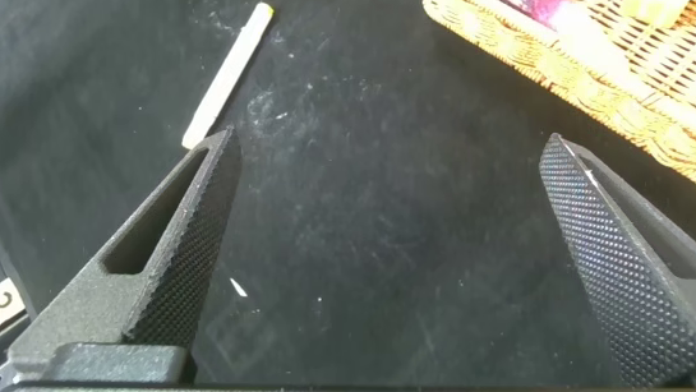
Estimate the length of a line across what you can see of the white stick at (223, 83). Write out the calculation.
Physical size ≈ 15.4 cm
Edge pixels: (188, 147), (267, 5)
Apparent size = √((267 - 188)² + (147 - 5)²) = 162 px
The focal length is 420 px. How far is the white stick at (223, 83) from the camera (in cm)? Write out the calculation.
Depth = focal length · physical size / apparent size = 420 · 15.4 / 162 = 39.9 cm
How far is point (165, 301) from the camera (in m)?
0.080
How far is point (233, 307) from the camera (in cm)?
34.0
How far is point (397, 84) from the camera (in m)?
0.334
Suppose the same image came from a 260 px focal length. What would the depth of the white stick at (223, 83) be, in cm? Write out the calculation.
Depth = focal length · physical size / apparent size = 260 · 15.4 / 162 = 24.7 cm
